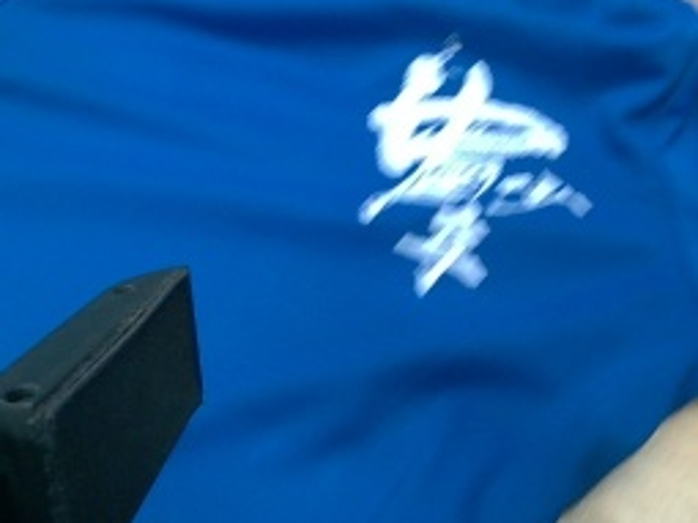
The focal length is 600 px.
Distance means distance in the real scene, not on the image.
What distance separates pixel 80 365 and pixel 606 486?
120mm

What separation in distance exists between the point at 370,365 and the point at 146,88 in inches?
5.43

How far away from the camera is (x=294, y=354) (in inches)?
6.43

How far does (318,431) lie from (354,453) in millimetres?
11

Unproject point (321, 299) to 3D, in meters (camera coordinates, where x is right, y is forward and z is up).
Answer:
(-0.007, 0.171, -0.011)

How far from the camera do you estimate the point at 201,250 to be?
0.185 metres

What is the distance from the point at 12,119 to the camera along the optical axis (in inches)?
8.89

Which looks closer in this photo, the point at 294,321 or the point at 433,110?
the point at 294,321

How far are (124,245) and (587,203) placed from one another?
0.142m

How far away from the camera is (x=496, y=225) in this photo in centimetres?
17.5

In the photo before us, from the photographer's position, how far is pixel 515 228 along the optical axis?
17.4 centimetres

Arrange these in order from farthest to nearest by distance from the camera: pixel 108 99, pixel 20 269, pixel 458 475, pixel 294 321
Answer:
pixel 108 99 > pixel 20 269 > pixel 294 321 > pixel 458 475

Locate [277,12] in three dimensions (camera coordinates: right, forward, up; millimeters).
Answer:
(-27, 235, 98)

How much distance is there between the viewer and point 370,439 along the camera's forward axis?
0.149m

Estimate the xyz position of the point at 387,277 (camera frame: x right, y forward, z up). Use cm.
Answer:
(1.1, 17.1, -0.5)

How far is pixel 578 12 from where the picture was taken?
0.698 feet

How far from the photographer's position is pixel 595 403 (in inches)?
5.61

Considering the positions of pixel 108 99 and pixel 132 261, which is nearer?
pixel 132 261

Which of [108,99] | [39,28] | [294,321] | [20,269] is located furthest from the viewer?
[39,28]

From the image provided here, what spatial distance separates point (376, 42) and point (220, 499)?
0.542 feet

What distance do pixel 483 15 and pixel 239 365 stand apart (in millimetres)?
152

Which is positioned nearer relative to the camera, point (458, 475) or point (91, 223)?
point (458, 475)

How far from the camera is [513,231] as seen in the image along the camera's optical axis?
0.569 ft
